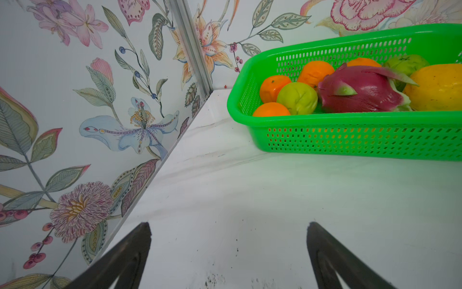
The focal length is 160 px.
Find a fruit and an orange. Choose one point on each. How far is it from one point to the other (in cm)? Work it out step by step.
Fruit: at (297, 96), depth ≈ 29.4 cm
Orange: at (275, 82), depth ≈ 36.7 cm
Gap across the image ≈ 5.2 cm
Depth gap = 36.7 - 29.4 = 7.3 cm
Total distance = √(gap across the image² + depth gap²) = √(5.2² + 7.3²) = 9.0 cm
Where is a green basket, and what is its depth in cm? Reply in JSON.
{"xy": [406, 134], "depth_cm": 19.1}
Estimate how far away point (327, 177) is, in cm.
24.1
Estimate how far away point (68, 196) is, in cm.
25.4
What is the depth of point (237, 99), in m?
0.277
